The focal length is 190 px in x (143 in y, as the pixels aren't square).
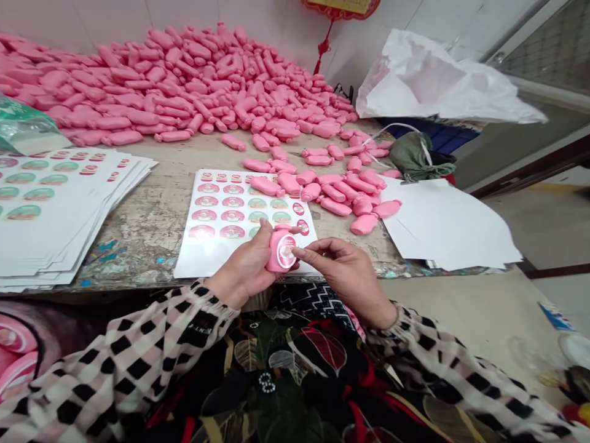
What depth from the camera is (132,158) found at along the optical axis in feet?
1.261

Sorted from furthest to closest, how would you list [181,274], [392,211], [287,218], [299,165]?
[299,165] → [392,211] → [287,218] → [181,274]

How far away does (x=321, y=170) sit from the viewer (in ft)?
1.891

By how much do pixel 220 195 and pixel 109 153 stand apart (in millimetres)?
275

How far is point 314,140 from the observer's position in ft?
2.246

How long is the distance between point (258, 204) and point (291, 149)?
337 mm

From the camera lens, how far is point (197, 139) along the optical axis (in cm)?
51.6

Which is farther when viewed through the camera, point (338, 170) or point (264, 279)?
point (338, 170)

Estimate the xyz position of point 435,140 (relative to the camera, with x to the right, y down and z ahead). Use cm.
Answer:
(69.2, -53.7, 104.4)

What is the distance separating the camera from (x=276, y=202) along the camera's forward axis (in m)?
0.427

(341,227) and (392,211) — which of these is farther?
(392,211)

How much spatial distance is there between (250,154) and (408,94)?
2.666 feet

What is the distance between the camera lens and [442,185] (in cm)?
61.2

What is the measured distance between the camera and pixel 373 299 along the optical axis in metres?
0.216

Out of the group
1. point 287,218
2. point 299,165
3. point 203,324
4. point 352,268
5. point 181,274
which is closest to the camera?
point 203,324

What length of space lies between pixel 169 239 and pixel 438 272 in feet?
1.746

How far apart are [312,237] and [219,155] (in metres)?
0.382

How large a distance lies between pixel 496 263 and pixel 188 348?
0.605 metres

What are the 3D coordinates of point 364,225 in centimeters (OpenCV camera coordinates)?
(14.6, 1.2, 43.8)

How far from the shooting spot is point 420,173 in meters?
0.628

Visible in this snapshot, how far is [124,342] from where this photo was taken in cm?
15.1

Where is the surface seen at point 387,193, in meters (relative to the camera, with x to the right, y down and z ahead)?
(0.249, -0.102, 0.563)

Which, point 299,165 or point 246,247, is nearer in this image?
point 246,247
